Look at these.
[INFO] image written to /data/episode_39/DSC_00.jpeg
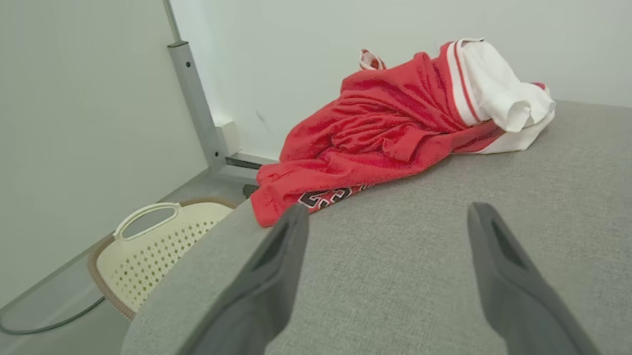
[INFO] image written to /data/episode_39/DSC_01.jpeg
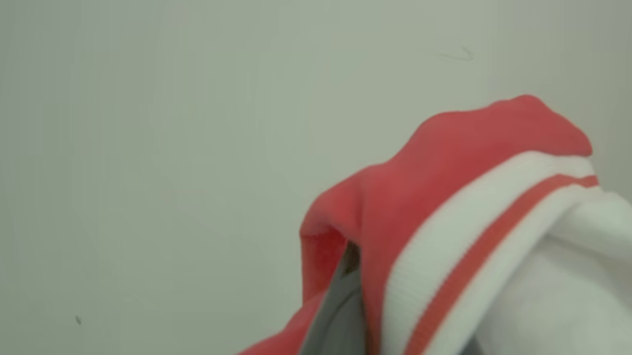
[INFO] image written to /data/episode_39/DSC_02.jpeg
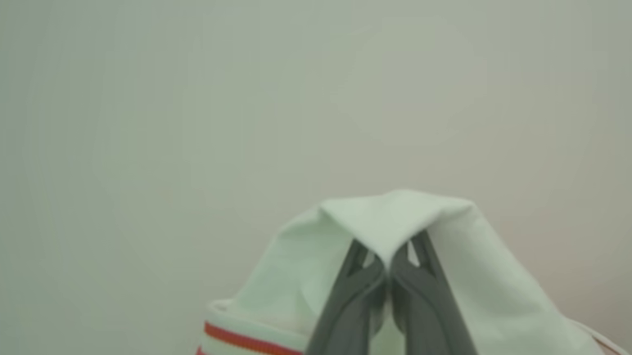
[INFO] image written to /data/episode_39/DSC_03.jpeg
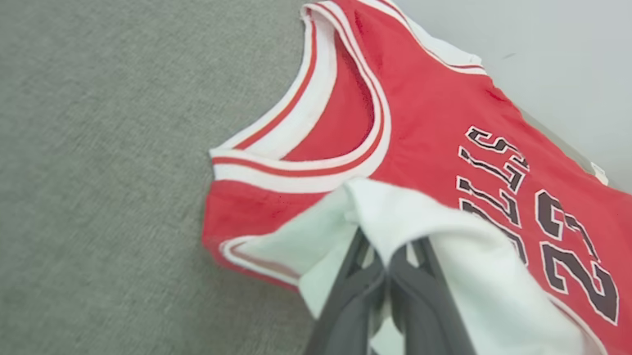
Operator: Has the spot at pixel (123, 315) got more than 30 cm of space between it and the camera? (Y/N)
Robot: N
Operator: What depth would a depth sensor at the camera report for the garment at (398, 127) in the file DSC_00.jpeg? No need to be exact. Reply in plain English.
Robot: Approximately 36 cm.
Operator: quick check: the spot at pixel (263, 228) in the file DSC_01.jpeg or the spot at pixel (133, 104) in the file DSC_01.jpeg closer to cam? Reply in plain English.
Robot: Closer: the spot at pixel (133, 104) in the file DSC_01.jpeg
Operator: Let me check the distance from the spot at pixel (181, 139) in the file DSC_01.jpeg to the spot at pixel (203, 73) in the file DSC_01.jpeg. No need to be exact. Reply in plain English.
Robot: Roughly 7 cm in a straight line.
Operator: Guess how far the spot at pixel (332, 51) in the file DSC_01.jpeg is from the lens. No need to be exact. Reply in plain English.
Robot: About 46 cm.
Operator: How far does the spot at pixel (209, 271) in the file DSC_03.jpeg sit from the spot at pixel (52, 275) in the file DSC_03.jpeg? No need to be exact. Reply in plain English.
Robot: Around 5 cm.
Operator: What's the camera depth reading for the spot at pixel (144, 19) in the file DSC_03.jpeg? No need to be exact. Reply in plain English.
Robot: I'd say 22 cm.
